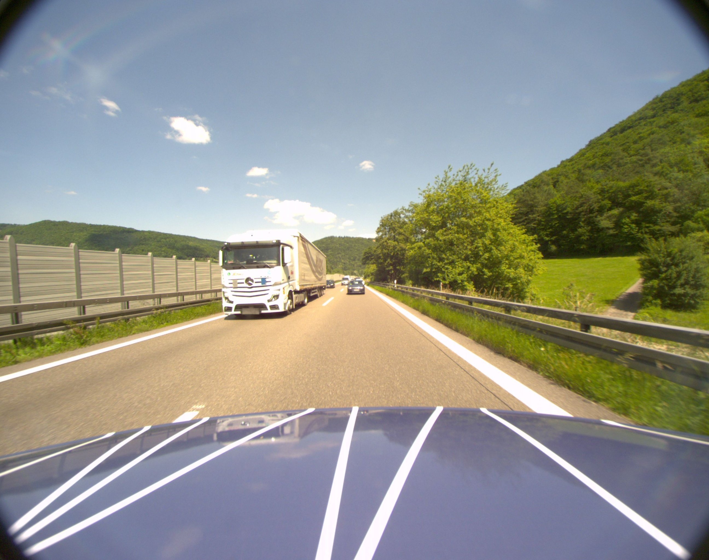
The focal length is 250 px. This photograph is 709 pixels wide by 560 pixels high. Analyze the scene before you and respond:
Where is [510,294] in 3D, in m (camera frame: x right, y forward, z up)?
(13.11, 21.18, -0.95)

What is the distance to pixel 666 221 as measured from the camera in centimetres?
7124

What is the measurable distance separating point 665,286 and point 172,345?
1759 inches

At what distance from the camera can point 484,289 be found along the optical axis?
70.7 ft

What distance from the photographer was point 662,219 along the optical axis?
2664 inches

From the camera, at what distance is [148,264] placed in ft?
47.9

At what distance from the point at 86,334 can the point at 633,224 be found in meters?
108

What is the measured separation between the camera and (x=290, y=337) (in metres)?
7.30

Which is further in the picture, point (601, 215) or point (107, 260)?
point (601, 215)

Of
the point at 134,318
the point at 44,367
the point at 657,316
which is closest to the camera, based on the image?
the point at 44,367

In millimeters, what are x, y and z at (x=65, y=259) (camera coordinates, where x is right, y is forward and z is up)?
(-12158, 10423, 987)

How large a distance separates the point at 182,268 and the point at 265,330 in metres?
13.1

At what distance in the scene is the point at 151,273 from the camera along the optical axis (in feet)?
48.6

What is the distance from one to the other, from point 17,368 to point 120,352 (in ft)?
4.98

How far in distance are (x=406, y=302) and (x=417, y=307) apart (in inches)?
95.5

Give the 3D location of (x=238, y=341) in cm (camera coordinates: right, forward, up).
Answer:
(-328, 695, -164)

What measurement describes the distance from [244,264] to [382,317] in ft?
21.5

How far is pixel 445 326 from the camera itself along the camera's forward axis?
25.8ft

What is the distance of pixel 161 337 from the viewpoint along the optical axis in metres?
7.86

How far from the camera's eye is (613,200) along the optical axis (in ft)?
254

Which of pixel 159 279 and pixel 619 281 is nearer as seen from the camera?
pixel 159 279

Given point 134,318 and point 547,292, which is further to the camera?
point 547,292

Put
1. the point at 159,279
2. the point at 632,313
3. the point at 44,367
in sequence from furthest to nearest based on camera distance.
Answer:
1. the point at 632,313
2. the point at 159,279
3. the point at 44,367
